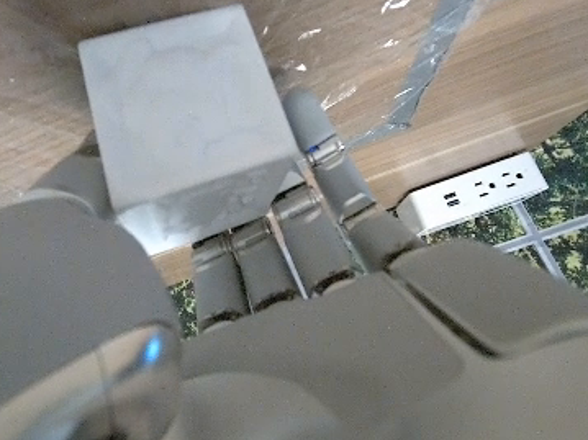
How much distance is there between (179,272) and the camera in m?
0.443

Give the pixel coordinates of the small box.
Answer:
(189, 113)

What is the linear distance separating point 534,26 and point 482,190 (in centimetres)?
26.8

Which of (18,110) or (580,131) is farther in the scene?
(580,131)

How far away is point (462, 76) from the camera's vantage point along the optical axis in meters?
0.232

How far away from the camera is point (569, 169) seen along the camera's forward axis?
1.714 feet

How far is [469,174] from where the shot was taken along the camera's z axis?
1.502 ft

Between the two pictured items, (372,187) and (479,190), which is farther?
(479,190)

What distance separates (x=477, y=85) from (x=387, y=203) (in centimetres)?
24.3

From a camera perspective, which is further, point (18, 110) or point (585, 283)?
point (585, 283)

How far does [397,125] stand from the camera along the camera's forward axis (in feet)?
0.859

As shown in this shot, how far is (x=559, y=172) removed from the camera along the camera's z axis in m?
0.525

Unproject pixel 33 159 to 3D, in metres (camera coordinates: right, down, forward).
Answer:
(-0.114, -0.024, 0.141)

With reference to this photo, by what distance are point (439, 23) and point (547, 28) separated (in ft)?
0.271

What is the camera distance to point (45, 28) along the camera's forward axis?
9.4cm

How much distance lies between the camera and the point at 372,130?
0.838 feet

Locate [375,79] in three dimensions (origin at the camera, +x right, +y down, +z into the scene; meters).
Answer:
(0.040, -0.066, 0.194)

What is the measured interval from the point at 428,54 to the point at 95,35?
0.156m
